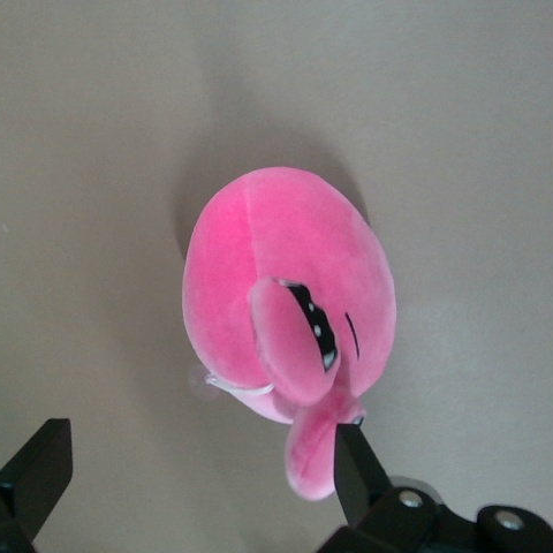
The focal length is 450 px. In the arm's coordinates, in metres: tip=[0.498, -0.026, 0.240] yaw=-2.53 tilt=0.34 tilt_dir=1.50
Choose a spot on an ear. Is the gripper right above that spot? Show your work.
Ear: at (298, 351)
Where the gripper would land: (248, 338)
Offset right in the image ≈ 0.030 m
Offset up in the image ≈ 0.017 m (measured parallel to the ground, though from here the point appears below the landing spot)
Image right, in the arm's axes = (cos(yaw), sin(yaw)) = (cos(-2.53), sin(-2.53)) = (-0.819, -0.574)
Image up, in the arm's axes = (-sin(yaw), cos(yaw)) = (0.574, -0.819)
Move = offset right × image right + offset up × image up = 0.030 × (-0.819, -0.574) + 0.017 × (0.574, -0.819) = (-0.015, -0.031) m
Goal = tip + move = (0.498, -0.026) + (-0.015, -0.031) = (0.483, -0.057) m
Distance to move = √((-0.015)² + (-0.031)²) = 0.034 m
Lined up (within 0.02 m)? 0.034 ≥ 0.02, so no
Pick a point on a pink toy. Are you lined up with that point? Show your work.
Pink toy: at (288, 288)
Where the gripper would land: (248, 338)
Offset right in the image ≈ 0.023 m
Offset up in the image ≈ 0.039 m
Image right, in the arm's axes = (cos(yaw), sin(yaw)) = (cos(-2.53), sin(-2.53)) = (-0.819, -0.574)
Image up, in the arm's axes = (-sin(yaw), cos(yaw)) = (0.574, -0.819)
Move = offset right × image right + offset up × image up = 0.023 × (-0.819, -0.574) + 0.039 × (0.574, -0.819) = (0.004, -0.045) m
Goal = tip + move = (0.498, -0.026) + (0.004, -0.045) = (0.502, -0.071) m
Distance to move = √(0.004² + (-0.045)²) = 0.045 m
Lined up (within 0.02 m)? 0.045 ≥ 0.02, so no
